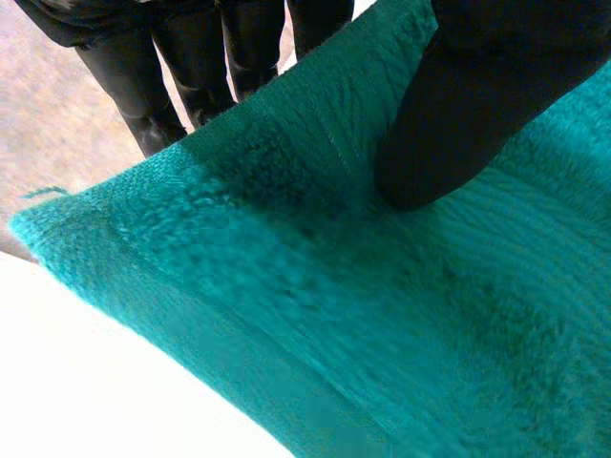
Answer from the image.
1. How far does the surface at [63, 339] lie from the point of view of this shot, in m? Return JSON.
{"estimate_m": 0.480}
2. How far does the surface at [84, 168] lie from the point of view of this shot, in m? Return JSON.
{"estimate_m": 0.597}
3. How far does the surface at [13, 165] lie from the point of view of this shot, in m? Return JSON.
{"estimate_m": 0.558}
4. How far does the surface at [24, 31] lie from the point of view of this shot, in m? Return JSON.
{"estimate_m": 0.511}
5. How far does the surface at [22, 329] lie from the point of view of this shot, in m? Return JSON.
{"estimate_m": 0.455}
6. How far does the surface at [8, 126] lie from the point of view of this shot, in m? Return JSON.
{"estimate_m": 0.540}
